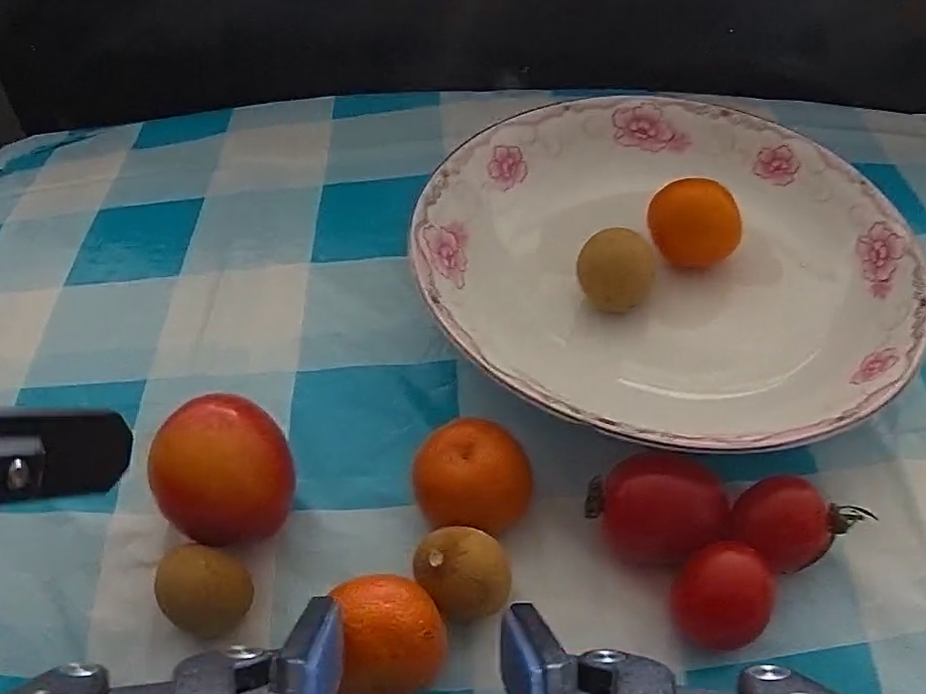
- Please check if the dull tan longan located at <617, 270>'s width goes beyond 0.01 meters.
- Yes.
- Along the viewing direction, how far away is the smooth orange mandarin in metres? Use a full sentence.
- The smooth orange mandarin sits 0.229 meters from the camera.
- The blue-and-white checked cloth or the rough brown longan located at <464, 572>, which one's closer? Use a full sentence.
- For the rough brown longan located at <464, 572> versus the blue-and-white checked cloth, closer to the camera is the rough brown longan.
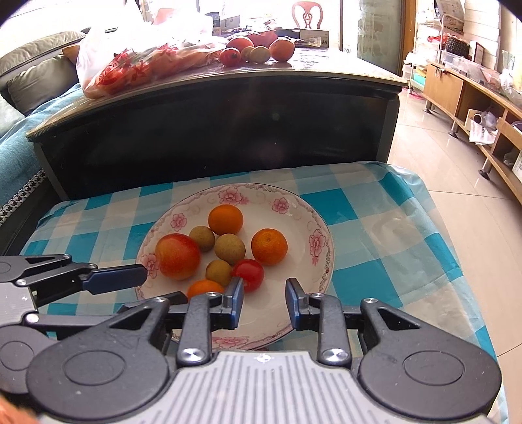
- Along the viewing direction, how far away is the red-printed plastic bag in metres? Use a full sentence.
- The red-printed plastic bag sits 0.239 meters from the camera.
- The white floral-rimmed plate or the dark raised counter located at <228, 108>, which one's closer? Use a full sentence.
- For the dark raised counter versus the white floral-rimmed plate, closer to the camera is the white floral-rimmed plate.
